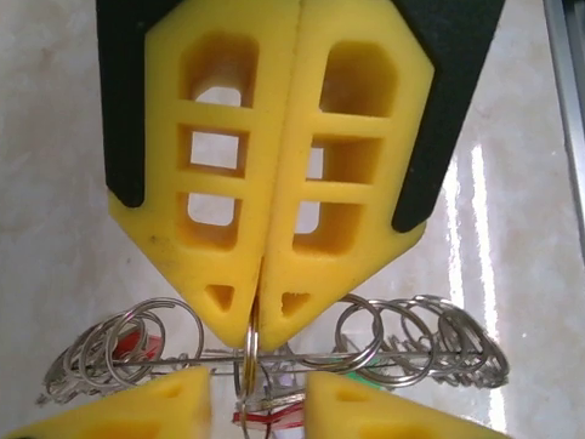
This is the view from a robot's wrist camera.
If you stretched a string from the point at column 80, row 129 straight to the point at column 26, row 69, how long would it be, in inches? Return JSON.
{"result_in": 2.7}
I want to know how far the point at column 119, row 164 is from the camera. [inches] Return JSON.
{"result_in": 2.7}
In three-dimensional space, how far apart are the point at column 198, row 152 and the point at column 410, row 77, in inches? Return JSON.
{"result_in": 10.2}
